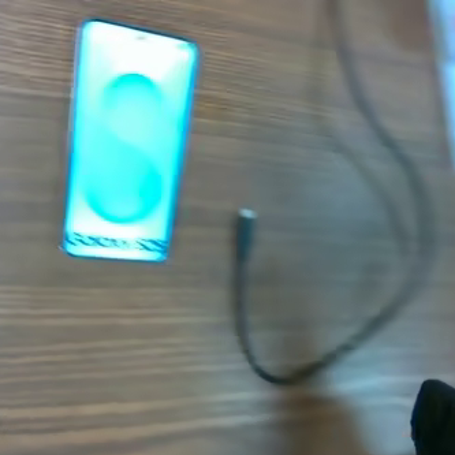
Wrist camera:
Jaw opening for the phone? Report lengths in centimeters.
Edge to edge, the phone spans 7 cm.
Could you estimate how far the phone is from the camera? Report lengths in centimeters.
The depth at the phone is 27 cm.
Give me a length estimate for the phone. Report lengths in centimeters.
The longest measurement of the phone is around 14 cm.
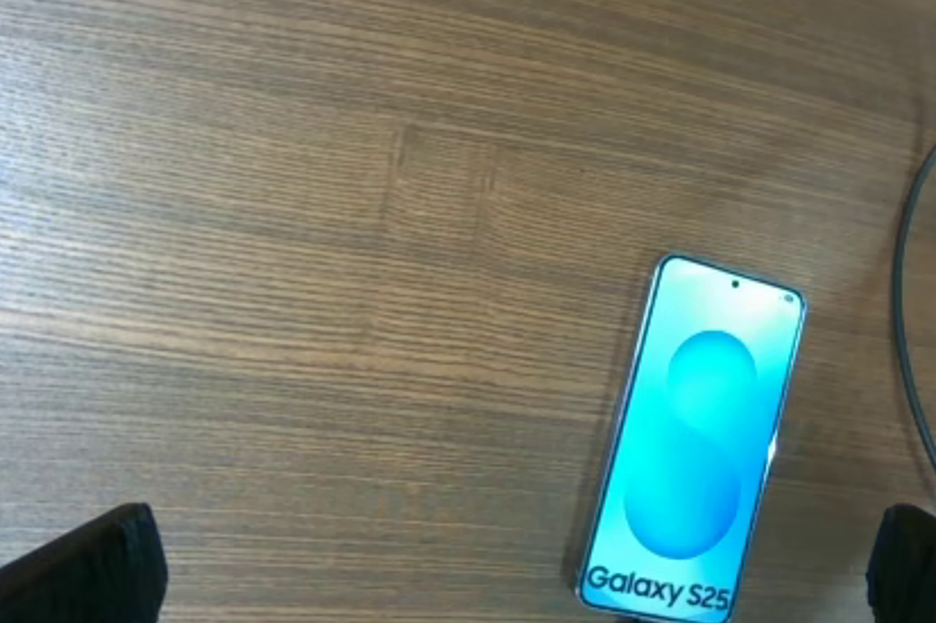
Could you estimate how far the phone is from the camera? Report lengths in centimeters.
The depth at the phone is 30 cm.
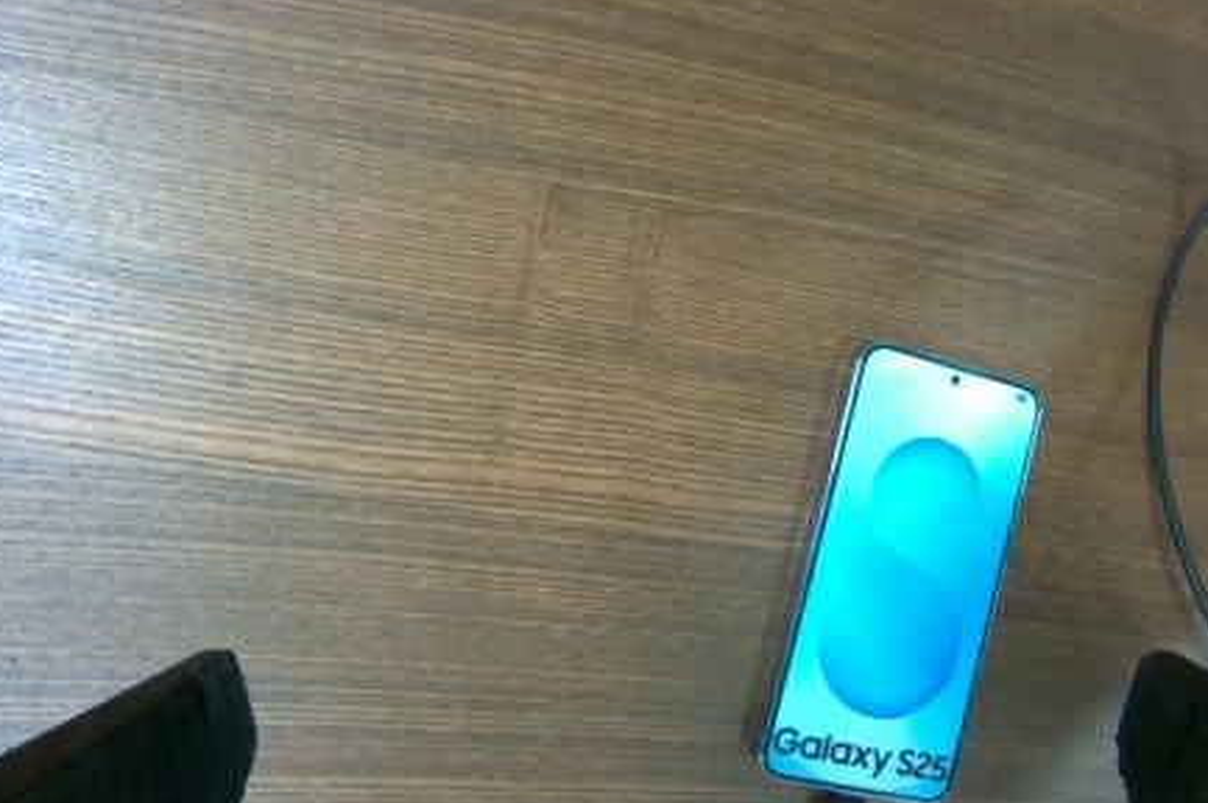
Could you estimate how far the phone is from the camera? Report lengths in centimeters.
The depth at the phone is 30 cm.
